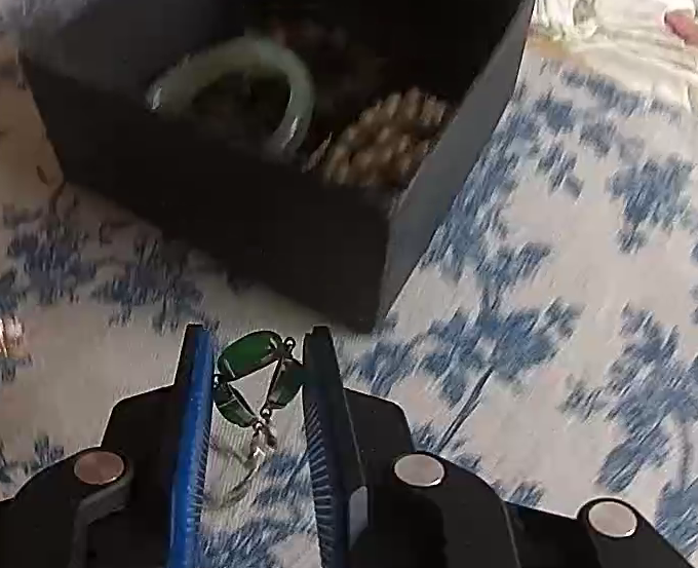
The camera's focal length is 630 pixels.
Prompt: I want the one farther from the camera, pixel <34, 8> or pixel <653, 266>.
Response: Pixel <34, 8>.

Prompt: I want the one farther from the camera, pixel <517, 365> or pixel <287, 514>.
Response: Pixel <517, 365>.

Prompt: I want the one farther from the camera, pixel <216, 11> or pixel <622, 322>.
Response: Pixel <216, 11>.

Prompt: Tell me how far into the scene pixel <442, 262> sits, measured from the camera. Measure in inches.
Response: Around 7.8 in.

